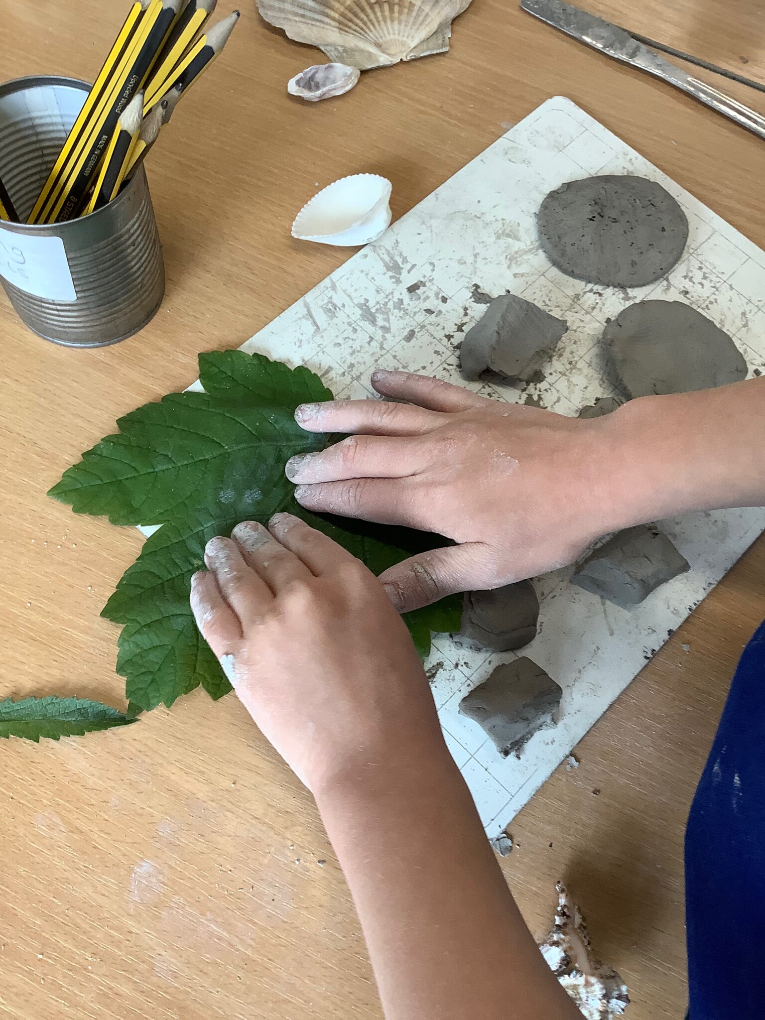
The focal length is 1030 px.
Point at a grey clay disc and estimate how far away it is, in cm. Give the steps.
Pixel: (612, 230)
Edge pixels: (537, 223), (687, 237)
Apparent size = √((687 - 537)² + (237 - 223)²) = 151 px
Physical size ≈ 7.6 cm
Distance = focal length × physical size / apparent size = 1030 × 7.6 / 151 = 51.8 cm
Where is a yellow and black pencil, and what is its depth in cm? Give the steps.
Pixel: (117, 155)
Edge pixels: (94, 211), (142, 92)
Apparent size = √((142 - 94)² + (211 - 92)²) = 128 px
Physical size ≈ 5.0 cm
Distance = focal length × physical size / apparent size = 1030 × 5.0 / 128 = 40.2 cm
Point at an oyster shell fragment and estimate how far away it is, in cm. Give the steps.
Pixel: (323, 81)
Edge pixels: (287, 89), (360, 72)
Apparent size = √((360 - 287)² + (89 - 72)²) = 75 px
Physical size ≈ 3.9 cm
Distance = focal length × physical size / apparent size = 1030 × 3.9 / 75 = 53.6 cm
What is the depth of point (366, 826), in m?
0.35
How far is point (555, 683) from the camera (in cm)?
43.2
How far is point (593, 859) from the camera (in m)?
0.42
